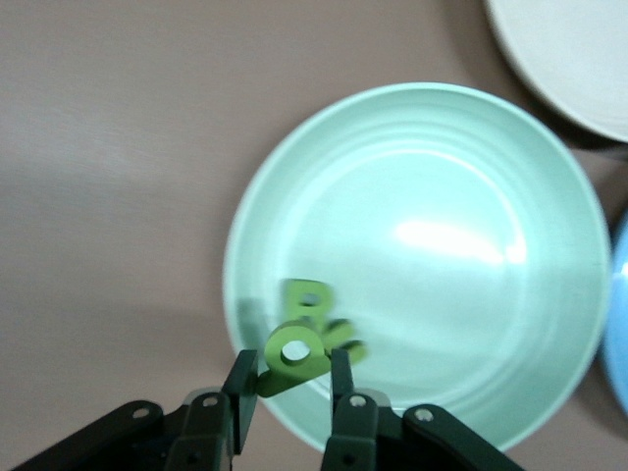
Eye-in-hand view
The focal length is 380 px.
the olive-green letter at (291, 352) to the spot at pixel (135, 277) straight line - 10cm
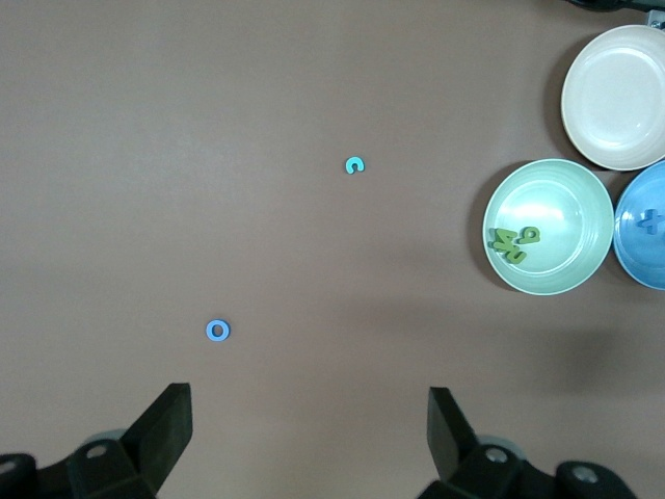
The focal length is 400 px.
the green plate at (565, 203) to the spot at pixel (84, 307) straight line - 72cm
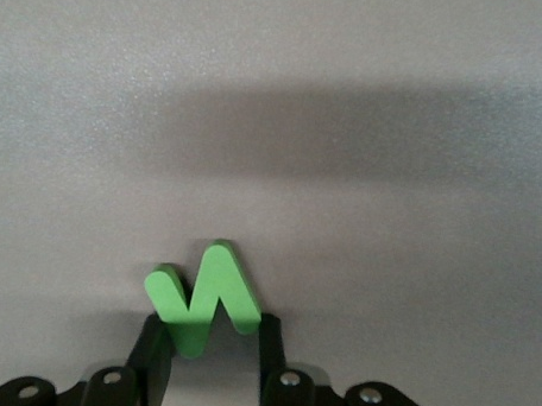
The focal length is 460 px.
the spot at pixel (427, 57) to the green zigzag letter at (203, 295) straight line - 10cm
